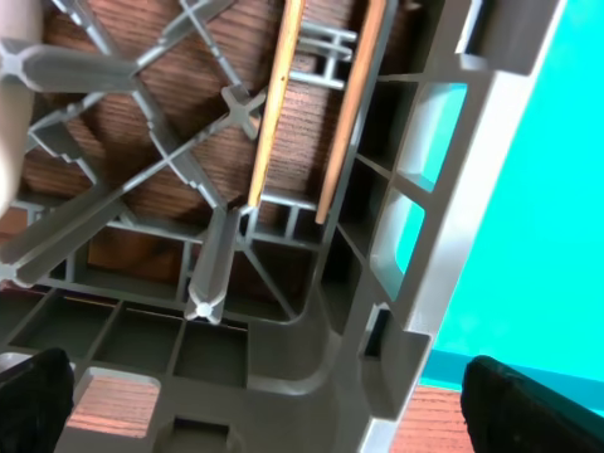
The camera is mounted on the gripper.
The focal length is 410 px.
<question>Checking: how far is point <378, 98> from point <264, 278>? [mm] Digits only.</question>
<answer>92</answer>
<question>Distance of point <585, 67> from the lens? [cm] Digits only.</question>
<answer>19.0</answer>
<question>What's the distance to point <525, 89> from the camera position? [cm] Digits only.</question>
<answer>9.0</answer>
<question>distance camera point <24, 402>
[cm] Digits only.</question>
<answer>7.3</answer>
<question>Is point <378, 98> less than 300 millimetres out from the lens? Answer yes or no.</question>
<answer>Yes.</answer>
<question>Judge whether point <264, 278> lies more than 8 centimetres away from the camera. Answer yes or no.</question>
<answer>Yes.</answer>
